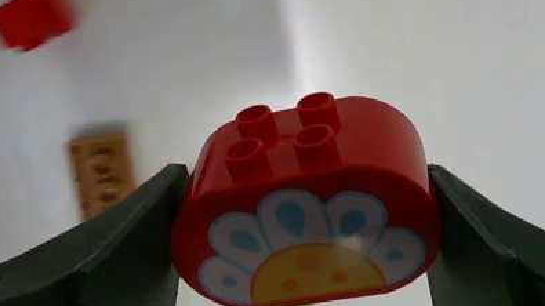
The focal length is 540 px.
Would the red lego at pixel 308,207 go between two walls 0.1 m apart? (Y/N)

Y.

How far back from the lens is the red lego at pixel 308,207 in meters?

About 0.115 m.

